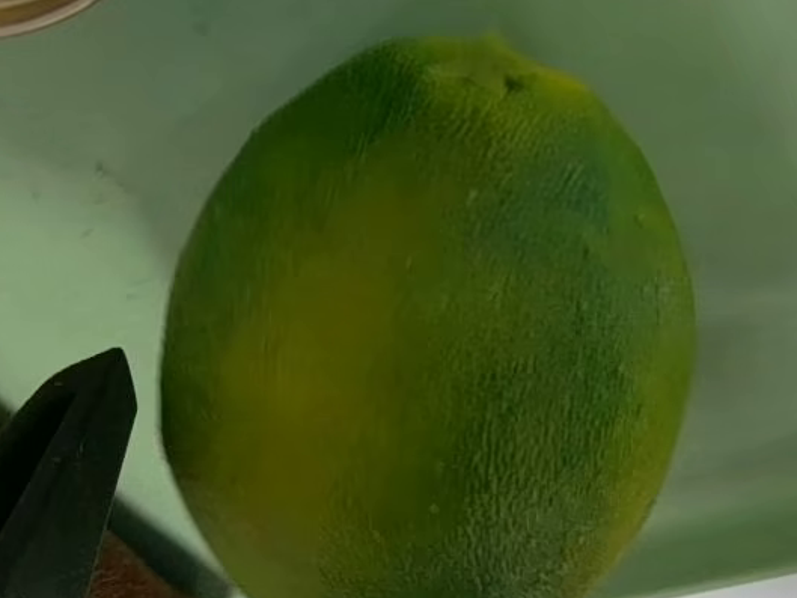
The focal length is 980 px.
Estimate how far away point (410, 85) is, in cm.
9.0
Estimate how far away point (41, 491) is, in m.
0.090
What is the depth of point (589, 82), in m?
0.127
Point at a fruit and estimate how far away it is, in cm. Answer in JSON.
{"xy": [433, 341], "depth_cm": 8.9}
